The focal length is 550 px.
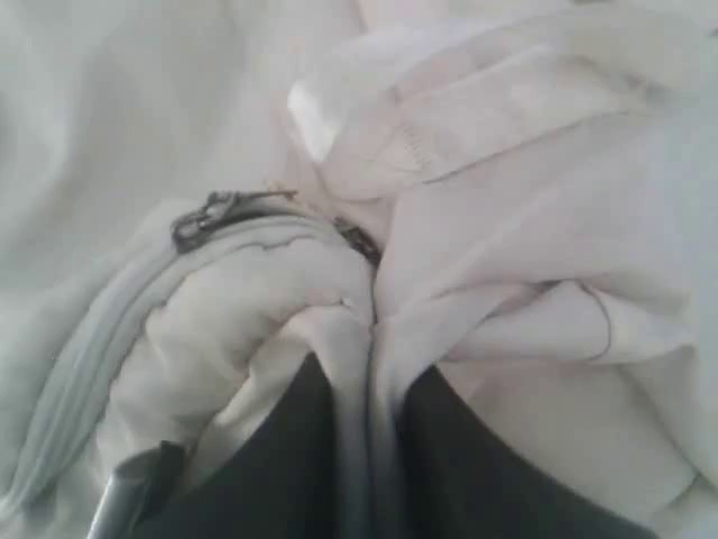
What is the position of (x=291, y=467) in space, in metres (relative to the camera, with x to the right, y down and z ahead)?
(-0.009, 0.030, 0.075)

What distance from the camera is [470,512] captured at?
62mm

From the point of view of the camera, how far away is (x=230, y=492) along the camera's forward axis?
6.9cm

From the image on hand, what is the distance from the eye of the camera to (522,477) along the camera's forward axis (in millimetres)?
71

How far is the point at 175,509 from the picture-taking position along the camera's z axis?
0.066 m

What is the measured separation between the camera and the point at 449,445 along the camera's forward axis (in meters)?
0.079

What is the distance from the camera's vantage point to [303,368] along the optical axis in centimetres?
10.7

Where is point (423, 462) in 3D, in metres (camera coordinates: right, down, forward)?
(0.010, 0.031, 0.081)

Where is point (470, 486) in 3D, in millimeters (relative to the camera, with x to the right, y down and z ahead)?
(14, 30, 68)

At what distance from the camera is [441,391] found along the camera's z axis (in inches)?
3.77

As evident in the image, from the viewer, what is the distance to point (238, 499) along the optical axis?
0.221 ft

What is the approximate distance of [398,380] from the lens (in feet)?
0.317
